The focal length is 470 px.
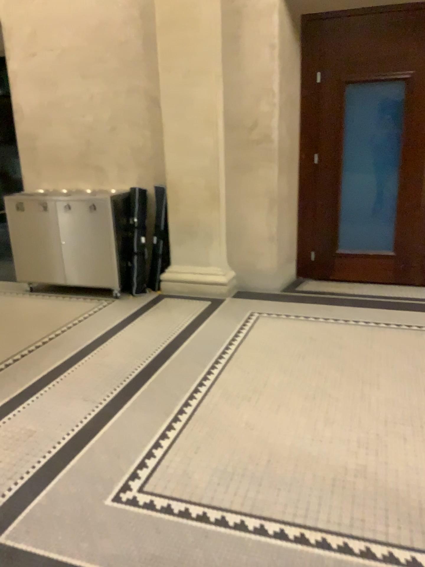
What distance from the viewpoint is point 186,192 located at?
14.9ft

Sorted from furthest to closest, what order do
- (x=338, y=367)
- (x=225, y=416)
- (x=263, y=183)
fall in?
(x=263, y=183), (x=338, y=367), (x=225, y=416)

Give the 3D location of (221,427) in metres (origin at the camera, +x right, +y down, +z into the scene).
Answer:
(0.05, 0.80, 2.52)

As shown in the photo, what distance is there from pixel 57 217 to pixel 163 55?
5.92ft

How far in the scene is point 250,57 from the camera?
4.19 meters

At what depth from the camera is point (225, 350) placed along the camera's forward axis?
137 inches

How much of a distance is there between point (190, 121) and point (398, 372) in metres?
2.79

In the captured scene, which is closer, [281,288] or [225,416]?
[225,416]

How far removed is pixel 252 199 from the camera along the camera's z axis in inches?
180

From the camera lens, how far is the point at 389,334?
144 inches

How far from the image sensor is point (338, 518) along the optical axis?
189 cm

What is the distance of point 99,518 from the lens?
1.93 metres

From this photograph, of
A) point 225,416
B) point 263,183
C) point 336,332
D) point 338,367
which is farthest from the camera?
point 263,183

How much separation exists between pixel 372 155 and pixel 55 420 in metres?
3.71

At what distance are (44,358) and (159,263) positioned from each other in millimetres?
1789

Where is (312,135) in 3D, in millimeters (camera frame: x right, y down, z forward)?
(1001, -1414, 4723)

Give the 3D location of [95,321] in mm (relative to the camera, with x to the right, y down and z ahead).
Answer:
(-1008, 380, 4109)

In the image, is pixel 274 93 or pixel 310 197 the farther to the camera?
pixel 310 197

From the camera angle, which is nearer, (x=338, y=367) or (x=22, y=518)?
(x=22, y=518)

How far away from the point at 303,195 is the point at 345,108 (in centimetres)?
91

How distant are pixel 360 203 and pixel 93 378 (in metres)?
3.13

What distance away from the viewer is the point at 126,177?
4992mm

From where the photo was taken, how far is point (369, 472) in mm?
2146
